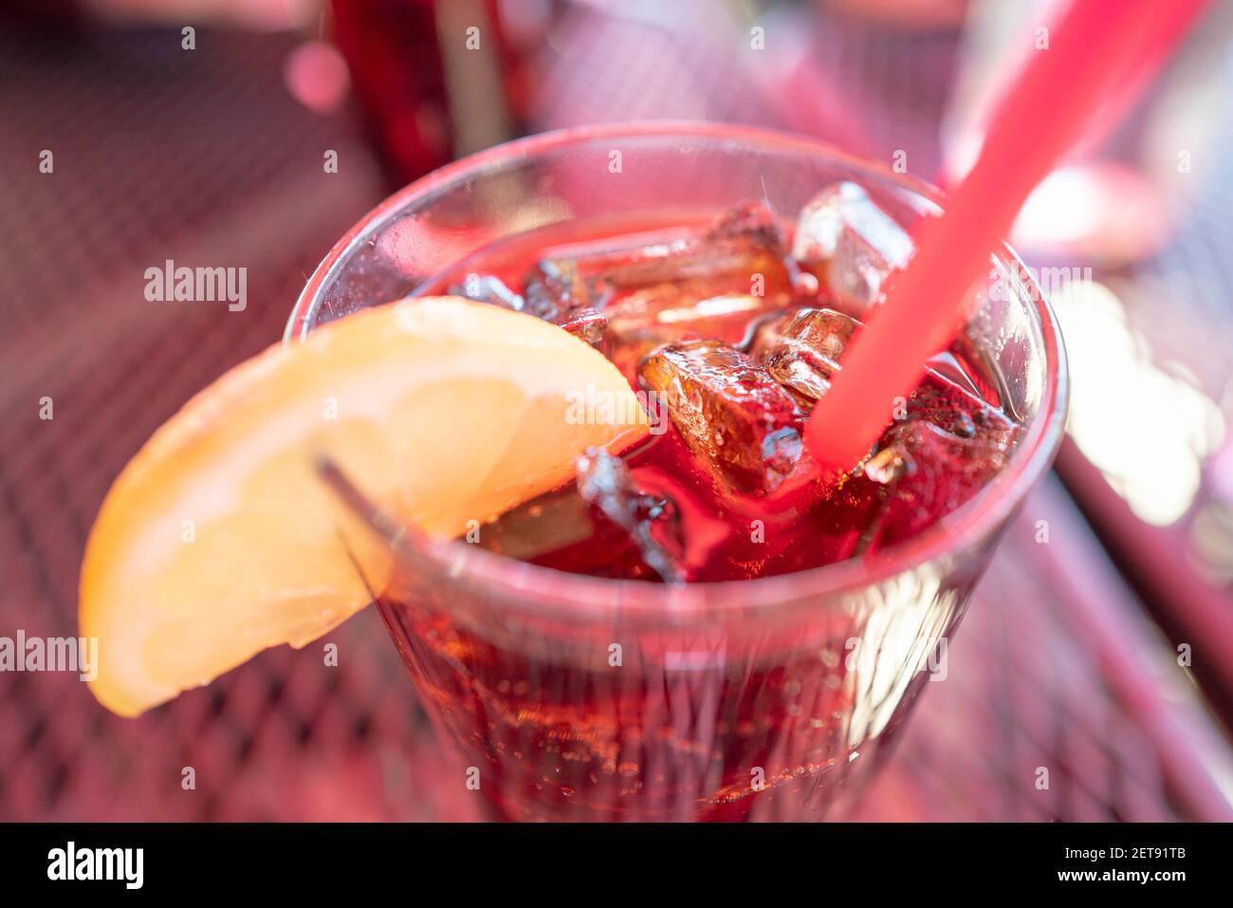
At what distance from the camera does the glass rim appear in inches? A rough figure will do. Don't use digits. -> five inches
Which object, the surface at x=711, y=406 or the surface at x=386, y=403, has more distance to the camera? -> the surface at x=711, y=406
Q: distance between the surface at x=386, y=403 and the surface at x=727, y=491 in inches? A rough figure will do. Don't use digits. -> two inches
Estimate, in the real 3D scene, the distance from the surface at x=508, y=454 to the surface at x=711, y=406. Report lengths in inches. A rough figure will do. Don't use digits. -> one inch
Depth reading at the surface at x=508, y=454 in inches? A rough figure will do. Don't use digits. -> six inches
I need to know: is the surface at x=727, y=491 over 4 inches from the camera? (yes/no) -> yes
